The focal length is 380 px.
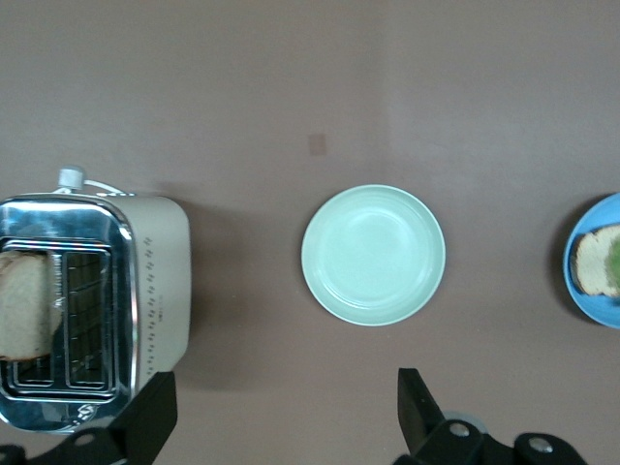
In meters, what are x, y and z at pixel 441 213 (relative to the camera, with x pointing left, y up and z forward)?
(-0.184, 0.033, 0.539)

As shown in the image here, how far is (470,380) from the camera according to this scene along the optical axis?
1.857ft

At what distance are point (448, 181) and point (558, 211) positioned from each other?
167mm

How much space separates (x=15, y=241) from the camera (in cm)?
36.1

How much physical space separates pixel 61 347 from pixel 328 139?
40.1 cm

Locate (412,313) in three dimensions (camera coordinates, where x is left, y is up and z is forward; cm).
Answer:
(-14.0, -10.9, 53.1)

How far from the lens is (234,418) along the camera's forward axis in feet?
1.888

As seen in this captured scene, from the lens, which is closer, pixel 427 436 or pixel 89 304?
pixel 427 436

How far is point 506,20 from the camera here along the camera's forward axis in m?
0.510

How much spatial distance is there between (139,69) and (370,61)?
0.321 meters

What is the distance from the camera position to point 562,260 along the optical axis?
545 mm

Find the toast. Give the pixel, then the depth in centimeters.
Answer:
[24,308], 35.4 centimeters

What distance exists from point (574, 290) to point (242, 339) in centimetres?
48.8

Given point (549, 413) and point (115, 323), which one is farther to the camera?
point (549, 413)

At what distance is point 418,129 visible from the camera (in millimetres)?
526

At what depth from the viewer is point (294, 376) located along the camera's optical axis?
0.567m

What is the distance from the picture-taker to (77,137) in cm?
53.0

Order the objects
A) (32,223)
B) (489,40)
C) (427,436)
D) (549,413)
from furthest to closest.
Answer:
(549,413)
(489,40)
(32,223)
(427,436)
